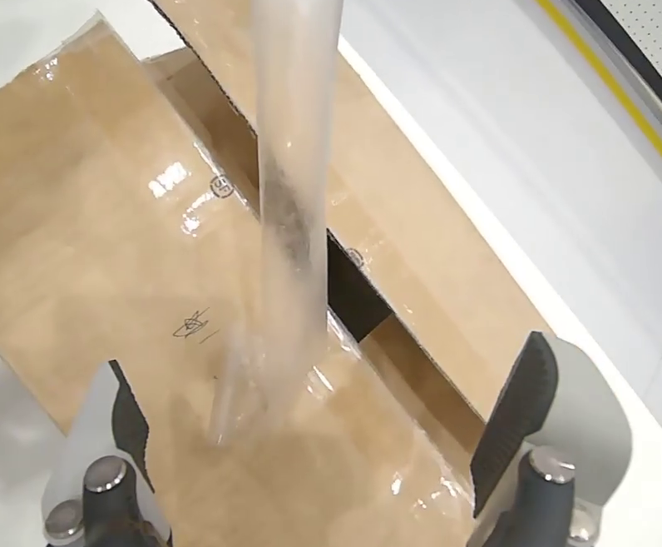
The point at (518, 544) and the point at (424, 455): which of them is farther from the lens?
=> point at (424, 455)
Camera-to-point at (404, 504) range (cm)? A rough figure will do. Just the number.
=> 17
Need depth of the point at (76, 305) from the camera. (Unit: cm) A rough figure will do. Just the number.
=> 16
Depth estimate for the point at (317, 409), please. (Unit: cm) A rough figure will do. Just the number.
=> 17
Please identify which of the point at (462, 370) and the point at (600, 128) is nearest the camera.
=> point at (462, 370)
How far are the point at (518, 544) and the point at (317, 409) from each other (cm)? A rough figure will do. Just the number.
=> 12
